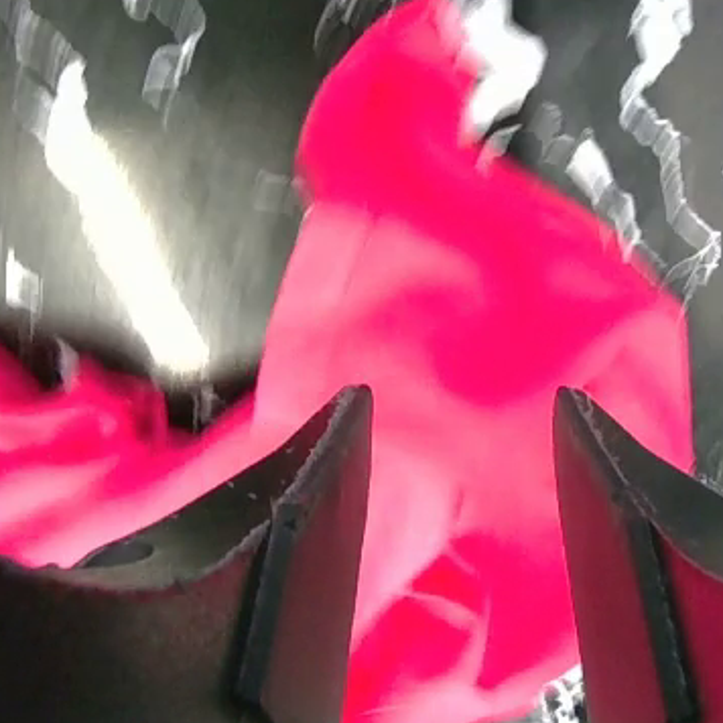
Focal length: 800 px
[request] Is the pink cloth at (449, 285) beyond where the jaws end up after a 9 cm advance along their pointing direction?
(A) No (B) Yes
[reply] A
